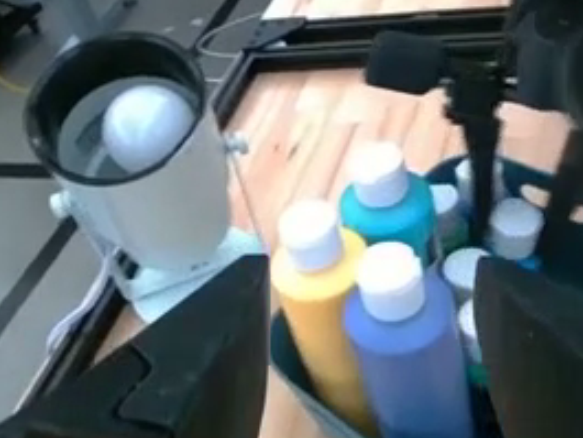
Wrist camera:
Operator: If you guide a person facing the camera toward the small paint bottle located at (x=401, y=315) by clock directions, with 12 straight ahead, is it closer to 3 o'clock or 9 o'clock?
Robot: 9 o'clock
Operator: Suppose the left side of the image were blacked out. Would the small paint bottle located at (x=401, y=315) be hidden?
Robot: no
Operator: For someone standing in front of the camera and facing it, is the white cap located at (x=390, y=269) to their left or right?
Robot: left
